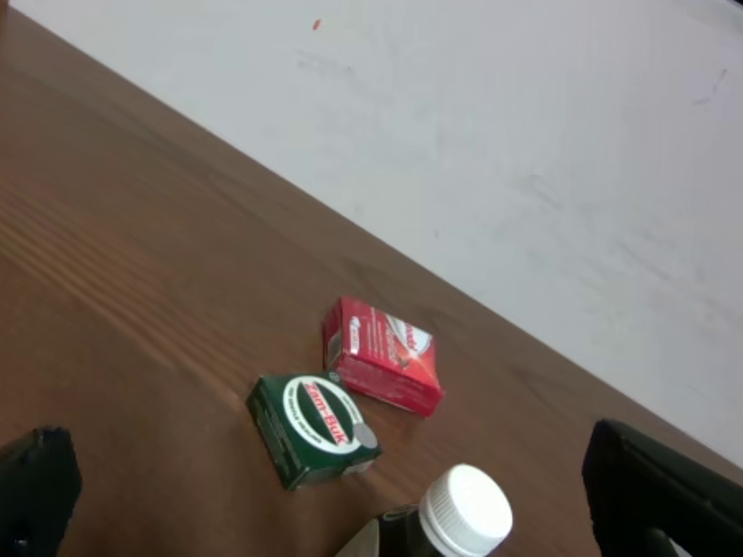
Input: In image space from the wrist cam, does the gripper go up or down toward the white cap near x=467, y=513?
Output: Down.
Input: What's the along-axis gap between the gripper tips and the white cap near x=467, y=513 in centimeters?
Output: Approx. 6.2 centimetres.
Input: What lateral offset do the fingertips have to make up to be aligned with the red box near x=378, y=350 in centimeters?
Output: Right by 4.1 centimetres.
Input: How far does the hand have to reach forward to get level with the red box near x=378, y=350 in centimeters?
Output: Approx. 24.6 centimetres.
Input: What distance along the pointing axis separates the jaws from the green box near x=320, y=440 in centimeters?
Output: Approx. 15.5 centimetres.
